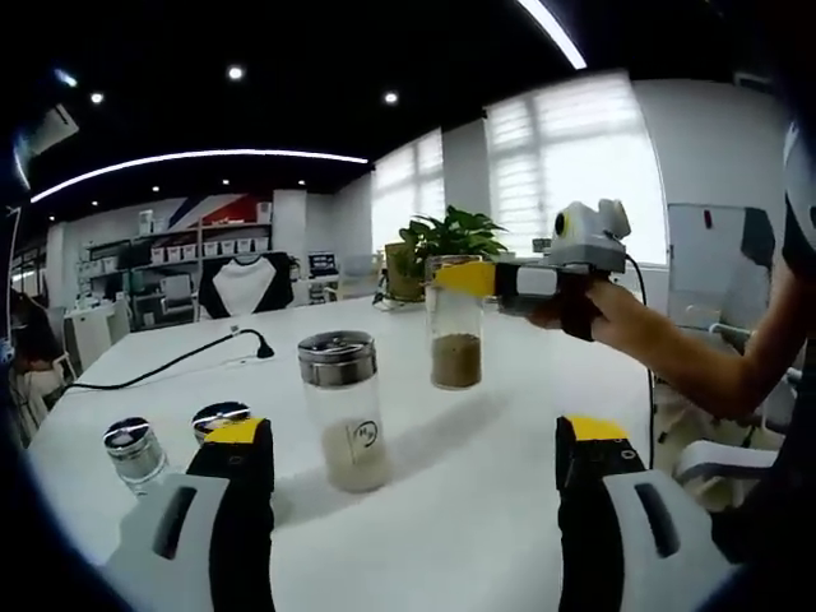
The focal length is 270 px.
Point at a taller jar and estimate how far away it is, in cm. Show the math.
Pixel: (454, 313)
Edges: (427, 322), (481, 322)
Size in pixels = 481 - 427 = 54 px
Actual size ~ 4.9 cm
Depth = focal length * actual size / size in pixels = 270 * 4.9 / 54 = 24.5 cm
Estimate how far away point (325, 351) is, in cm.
15.9
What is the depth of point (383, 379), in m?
0.401
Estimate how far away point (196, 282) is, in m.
3.563
